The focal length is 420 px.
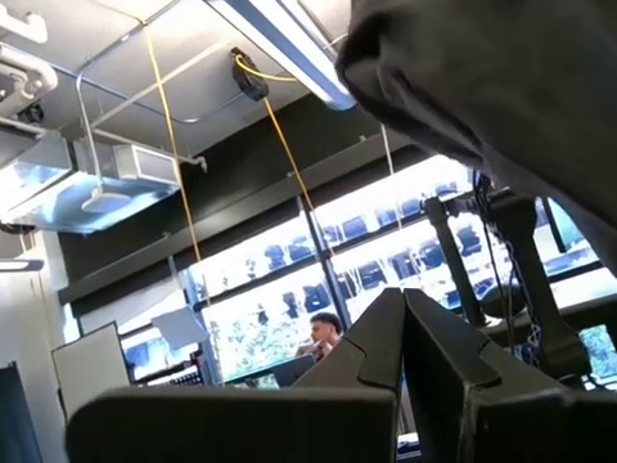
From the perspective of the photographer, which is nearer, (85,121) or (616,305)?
(616,305)

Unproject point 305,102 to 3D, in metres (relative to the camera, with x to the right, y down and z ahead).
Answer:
(-0.017, -1.082, 3.515)

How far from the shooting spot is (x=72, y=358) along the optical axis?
394.8cm

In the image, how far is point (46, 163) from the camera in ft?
10.251

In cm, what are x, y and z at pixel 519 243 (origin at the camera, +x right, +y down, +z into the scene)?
(34.7, 2.0, 64.7)

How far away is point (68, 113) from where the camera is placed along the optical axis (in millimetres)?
3101

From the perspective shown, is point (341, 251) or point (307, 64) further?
point (341, 251)

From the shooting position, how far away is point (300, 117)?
138.76 inches

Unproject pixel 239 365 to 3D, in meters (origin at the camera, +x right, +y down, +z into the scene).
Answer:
(-0.590, 1.177, 3.701)

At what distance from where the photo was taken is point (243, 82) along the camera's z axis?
307.7 cm

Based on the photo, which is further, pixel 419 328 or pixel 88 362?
pixel 88 362

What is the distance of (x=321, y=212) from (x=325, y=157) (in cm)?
46.9

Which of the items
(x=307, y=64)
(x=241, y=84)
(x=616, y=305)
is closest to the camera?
(x=616, y=305)

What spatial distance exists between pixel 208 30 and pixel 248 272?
1944mm

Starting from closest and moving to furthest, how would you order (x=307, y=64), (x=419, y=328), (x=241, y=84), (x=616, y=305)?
(x=419, y=328)
(x=616, y=305)
(x=307, y=64)
(x=241, y=84)

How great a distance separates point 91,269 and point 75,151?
1.432 m

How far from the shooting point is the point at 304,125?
3.510 m

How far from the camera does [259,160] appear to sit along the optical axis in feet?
12.006

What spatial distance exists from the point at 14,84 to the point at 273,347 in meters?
2.508

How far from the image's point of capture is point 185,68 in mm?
2926

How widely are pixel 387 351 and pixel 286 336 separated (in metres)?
3.615

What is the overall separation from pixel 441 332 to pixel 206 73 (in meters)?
3.240

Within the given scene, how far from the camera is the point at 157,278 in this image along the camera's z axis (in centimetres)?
406.1
